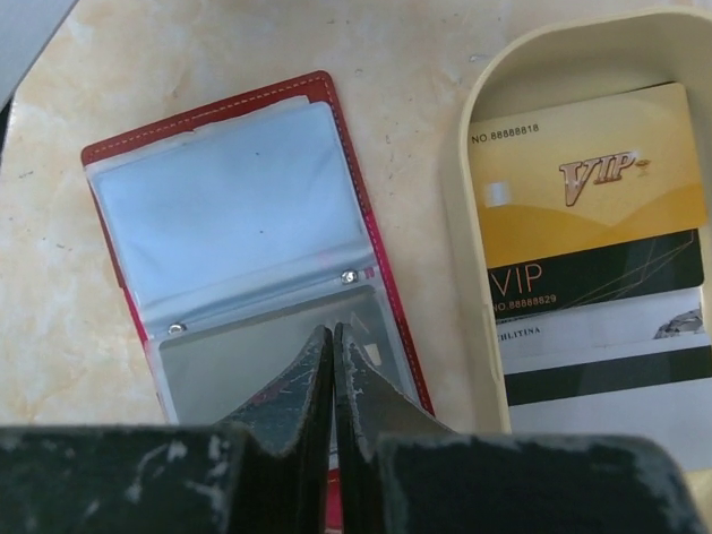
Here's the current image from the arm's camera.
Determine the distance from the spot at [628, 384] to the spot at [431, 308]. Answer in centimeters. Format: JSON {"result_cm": 8.2}
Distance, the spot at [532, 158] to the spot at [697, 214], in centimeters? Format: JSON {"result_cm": 6.4}
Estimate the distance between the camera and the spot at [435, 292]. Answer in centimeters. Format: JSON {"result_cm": 19.6}
